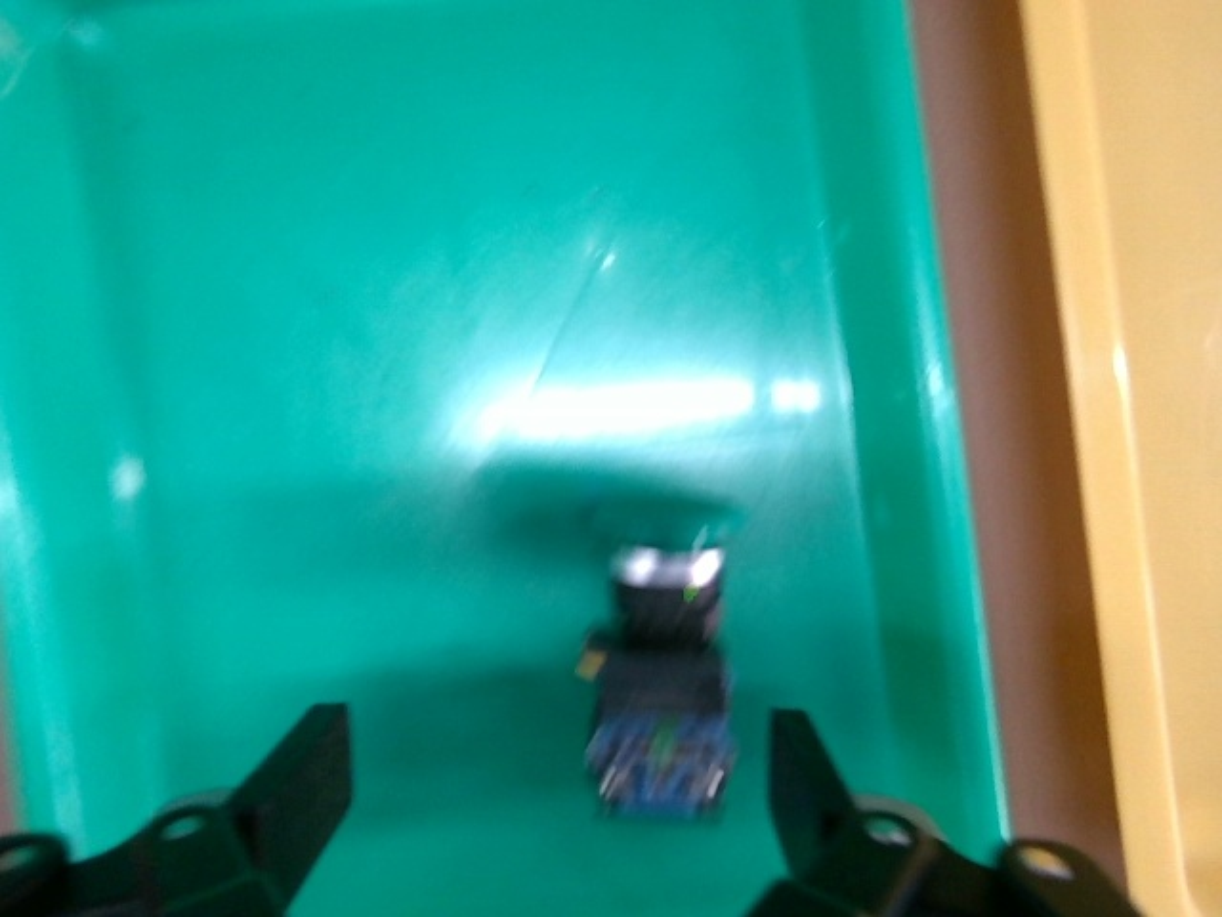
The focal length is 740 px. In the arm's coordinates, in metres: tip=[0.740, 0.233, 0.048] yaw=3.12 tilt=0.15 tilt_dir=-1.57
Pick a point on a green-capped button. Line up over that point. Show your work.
Green-capped button: pixel (659, 671)
Spot straight below the gripper: (578, 674)
Gap right in the image ≈ 0.023 m
Gap up in the image ≈ 0.006 m
Image right, in the arm's axes = (cos(yaw), sin(yaw)) = (cos(3.12), sin(3.12)) = (-1.000, 0.022)
Image up, in the arm's axes = (-sin(yaw), cos(yaw)) = (-0.022, -1.000)
Move = gap right × image right + gap up × image up = 0.023 × (-1.000, 0.022) + 0.006 × (-0.022, -1.000) = (-0.023, -0.005) m
New position = tip + move = (0.740, 0.233) + (-0.023, -0.005) = (0.717, 0.228) m
Distance to move = √((-0.023)² + (-0.005)²) = 0.024 m
Lined up to begin with (within 0.02 m)? 0.024 ≥ 0.02, so no
